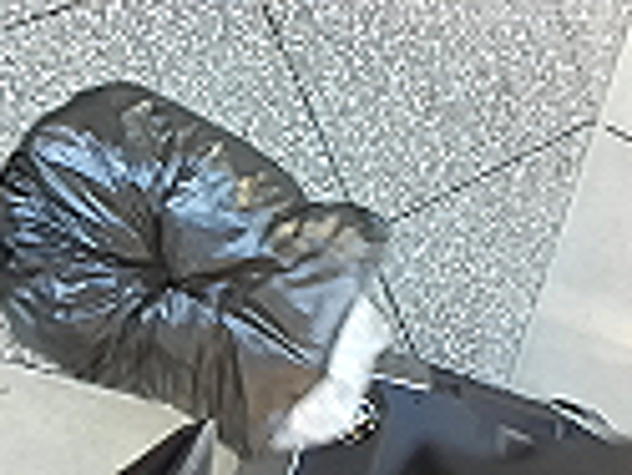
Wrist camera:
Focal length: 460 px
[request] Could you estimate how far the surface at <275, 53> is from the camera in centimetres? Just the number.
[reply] 89.3
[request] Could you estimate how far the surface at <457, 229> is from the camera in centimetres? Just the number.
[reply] 104.6
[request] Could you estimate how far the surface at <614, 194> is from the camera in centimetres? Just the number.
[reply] 119.6
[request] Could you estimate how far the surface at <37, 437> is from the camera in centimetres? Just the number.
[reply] 76.1
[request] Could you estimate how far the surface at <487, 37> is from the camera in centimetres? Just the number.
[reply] 104.6
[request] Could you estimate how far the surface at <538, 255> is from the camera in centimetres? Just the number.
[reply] 112.4
